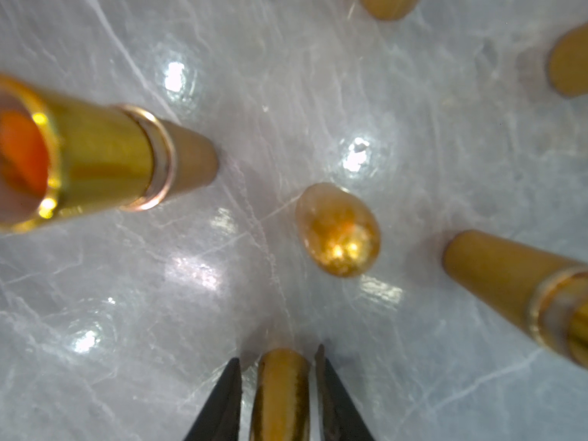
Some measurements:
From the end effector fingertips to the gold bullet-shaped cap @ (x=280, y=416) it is 0.8 inches.
